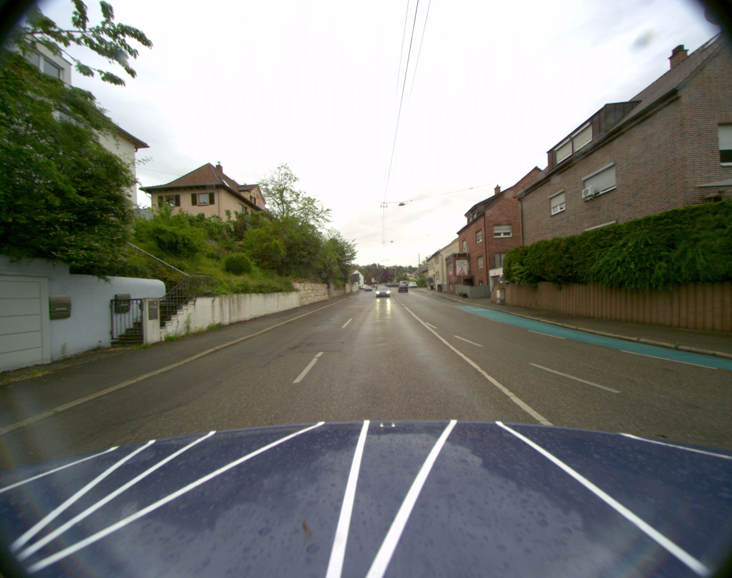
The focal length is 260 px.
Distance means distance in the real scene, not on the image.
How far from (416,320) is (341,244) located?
33601 millimetres

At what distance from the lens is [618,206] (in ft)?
40.6

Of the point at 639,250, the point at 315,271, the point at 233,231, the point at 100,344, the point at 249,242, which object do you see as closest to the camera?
the point at 100,344

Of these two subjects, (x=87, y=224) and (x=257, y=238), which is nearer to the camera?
(x=87, y=224)

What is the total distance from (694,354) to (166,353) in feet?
45.8

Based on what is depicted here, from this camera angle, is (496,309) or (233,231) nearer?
(496,309)

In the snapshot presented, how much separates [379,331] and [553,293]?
33.3ft

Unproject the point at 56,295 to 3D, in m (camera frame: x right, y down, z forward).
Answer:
(-8.06, 0.10, 6.65)

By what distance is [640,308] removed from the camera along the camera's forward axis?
962cm

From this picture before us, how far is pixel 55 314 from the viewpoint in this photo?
656 cm

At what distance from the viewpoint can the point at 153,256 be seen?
37.6ft

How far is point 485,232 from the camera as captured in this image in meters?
26.9

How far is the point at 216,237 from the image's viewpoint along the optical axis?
1977cm

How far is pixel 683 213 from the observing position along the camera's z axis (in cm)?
826

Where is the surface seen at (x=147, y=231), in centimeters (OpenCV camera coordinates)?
(-970, -267, 1131)

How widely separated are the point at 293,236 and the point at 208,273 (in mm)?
11385

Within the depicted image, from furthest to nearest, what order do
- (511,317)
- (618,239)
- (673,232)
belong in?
(511,317), (618,239), (673,232)

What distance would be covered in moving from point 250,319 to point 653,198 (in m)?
19.4

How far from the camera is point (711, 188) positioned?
369 inches

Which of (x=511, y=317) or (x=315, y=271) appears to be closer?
(x=511, y=317)

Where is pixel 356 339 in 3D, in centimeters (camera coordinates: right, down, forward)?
(-36, 158, 853)

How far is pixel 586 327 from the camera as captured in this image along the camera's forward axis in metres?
10.2

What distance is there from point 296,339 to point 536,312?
1325cm
